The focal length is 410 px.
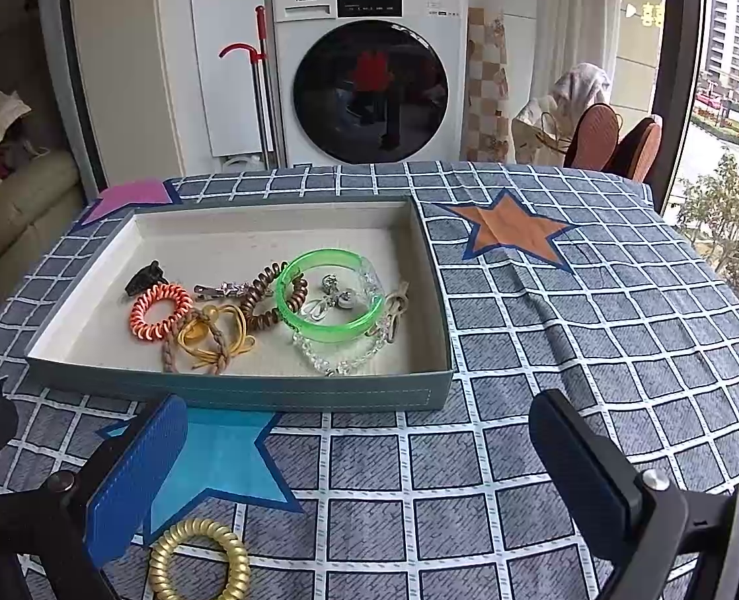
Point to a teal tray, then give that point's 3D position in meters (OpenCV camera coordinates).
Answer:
(236,389), at (-0.074, 0.050, 0.214)

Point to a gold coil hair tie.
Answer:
(199, 571)

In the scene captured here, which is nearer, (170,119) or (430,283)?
(430,283)

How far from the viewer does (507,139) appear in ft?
4.387

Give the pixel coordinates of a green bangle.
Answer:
(332, 297)

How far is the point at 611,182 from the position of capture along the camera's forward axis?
48.5 centimetres

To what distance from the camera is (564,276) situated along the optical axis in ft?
1.081

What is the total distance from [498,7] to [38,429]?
157.2 centimetres

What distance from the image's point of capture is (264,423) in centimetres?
22.5

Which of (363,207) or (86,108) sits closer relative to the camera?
(363,207)

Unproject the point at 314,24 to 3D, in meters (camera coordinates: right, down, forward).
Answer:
(-0.159, -0.816, 1.002)

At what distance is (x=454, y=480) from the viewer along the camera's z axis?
7.79 inches

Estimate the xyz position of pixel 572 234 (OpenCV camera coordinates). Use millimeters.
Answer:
(210, -65, 379)

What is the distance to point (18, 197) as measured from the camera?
695 mm

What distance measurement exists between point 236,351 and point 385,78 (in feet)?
3.733

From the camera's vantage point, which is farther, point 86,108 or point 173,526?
point 86,108

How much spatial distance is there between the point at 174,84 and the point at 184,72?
124mm

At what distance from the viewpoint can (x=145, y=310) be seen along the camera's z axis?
0.284 meters

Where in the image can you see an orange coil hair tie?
(161, 311)

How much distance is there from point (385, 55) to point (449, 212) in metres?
0.941

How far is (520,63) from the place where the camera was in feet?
4.002
